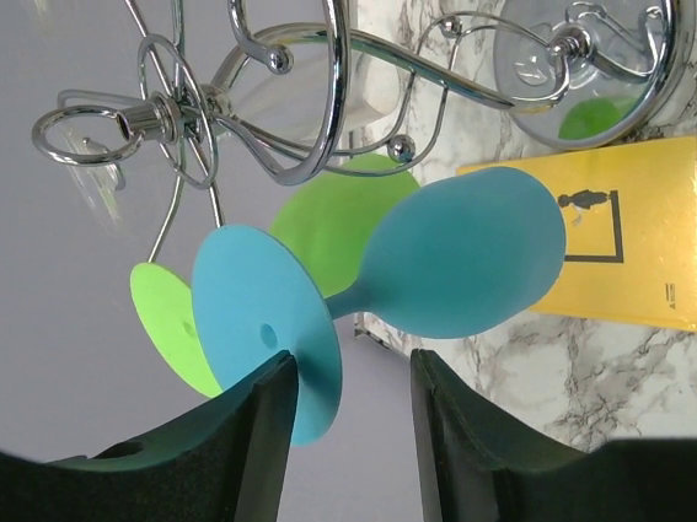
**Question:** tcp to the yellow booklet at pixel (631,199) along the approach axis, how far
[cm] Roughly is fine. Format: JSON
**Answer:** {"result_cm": 21}

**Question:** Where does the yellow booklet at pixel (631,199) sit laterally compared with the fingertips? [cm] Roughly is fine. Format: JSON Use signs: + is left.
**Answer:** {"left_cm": -20}

